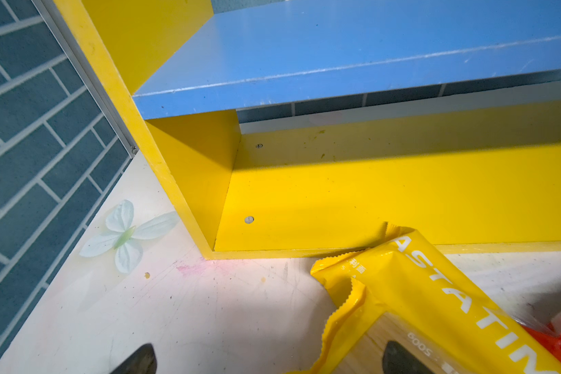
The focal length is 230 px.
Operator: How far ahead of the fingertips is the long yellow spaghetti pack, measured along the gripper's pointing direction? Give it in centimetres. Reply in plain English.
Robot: Approximately 2 cm.
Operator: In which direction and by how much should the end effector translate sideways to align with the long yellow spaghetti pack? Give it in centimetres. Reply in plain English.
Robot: Should be 9 cm right.
